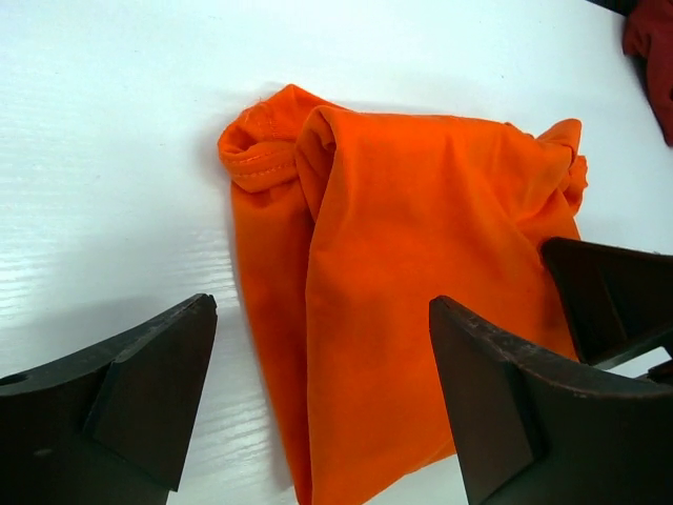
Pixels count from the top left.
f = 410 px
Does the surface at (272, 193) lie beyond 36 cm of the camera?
no

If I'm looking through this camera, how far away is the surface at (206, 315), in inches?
Somewhere near 5.6 in.

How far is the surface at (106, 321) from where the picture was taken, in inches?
Depth: 6.8 in.

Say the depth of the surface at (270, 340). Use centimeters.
It's 19.7 cm away.

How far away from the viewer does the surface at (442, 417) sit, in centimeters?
Maybe 20.1 cm.

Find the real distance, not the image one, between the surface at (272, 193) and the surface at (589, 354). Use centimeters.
Estimated: 17.4 cm.

